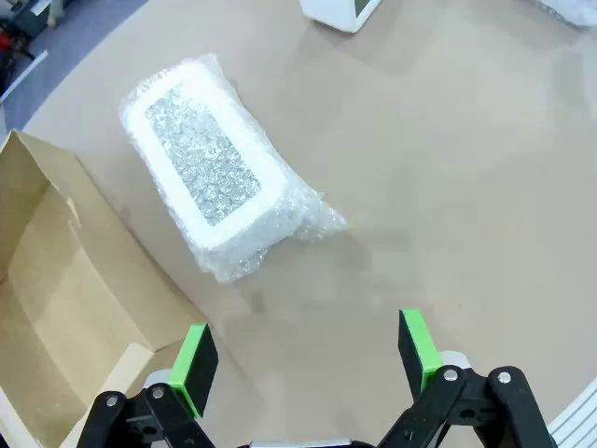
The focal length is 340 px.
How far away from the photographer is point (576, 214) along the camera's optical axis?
21.7 centimetres

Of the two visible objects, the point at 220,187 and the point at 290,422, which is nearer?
the point at 220,187

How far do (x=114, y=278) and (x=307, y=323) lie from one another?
0.141m

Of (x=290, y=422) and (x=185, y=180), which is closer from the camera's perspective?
(x=185, y=180)

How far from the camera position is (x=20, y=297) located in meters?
0.294

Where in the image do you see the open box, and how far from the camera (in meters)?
[56,309], 0.282 meters

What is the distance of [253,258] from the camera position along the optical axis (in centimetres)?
24.5

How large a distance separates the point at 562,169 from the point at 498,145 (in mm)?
66

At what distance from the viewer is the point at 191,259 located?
0.266 m

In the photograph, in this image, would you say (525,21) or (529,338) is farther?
(525,21)

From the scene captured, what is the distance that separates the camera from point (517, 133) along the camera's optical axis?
0.763ft

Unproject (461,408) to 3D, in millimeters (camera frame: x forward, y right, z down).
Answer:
(85, 49, 55)

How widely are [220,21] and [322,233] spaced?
0.767ft

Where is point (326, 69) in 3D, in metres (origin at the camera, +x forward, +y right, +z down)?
(0.263, 0.021, -0.134)

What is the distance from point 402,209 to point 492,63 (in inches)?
6.35

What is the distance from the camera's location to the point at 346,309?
9.53 inches

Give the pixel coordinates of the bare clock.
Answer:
[340, 12]

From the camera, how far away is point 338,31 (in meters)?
0.265

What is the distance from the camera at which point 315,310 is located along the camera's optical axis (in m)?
0.246
